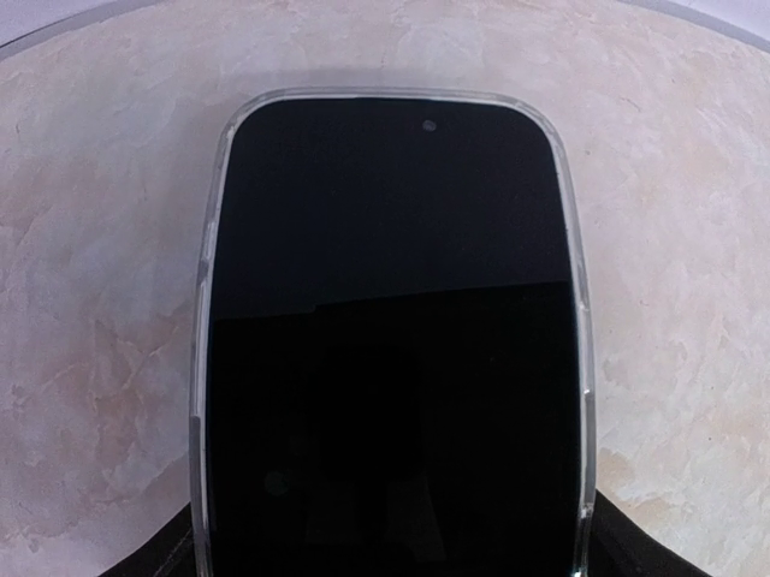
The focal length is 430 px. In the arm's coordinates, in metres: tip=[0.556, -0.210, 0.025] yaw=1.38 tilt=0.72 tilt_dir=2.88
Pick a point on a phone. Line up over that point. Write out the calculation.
Phone: pixel (394, 426)
Where the gripper would land: (391, 499)
Gap right in the image ≈ -0.001 m
Gap up in the image ≈ 0.021 m
Image right, in the arm's axes = (cos(yaw), sin(yaw)) = (cos(1.38), sin(1.38)) = (0.190, 0.982)
Image up, in the arm's axes = (-sin(yaw), cos(yaw)) = (-0.982, 0.190)
Move = gap right × image right + gap up × image up = -0.001 × (0.190, 0.982) + 0.021 × (-0.982, 0.190) = (-0.021, 0.003) m
Target = tip + move = (0.556, -0.210) + (-0.021, 0.003) = (0.535, -0.207) m
Length of the move = √((-0.021)² + 0.003²) = 0.021 m
Lined up before the move (within 0.02 m)? 0.021 ≥ 0.02, so no
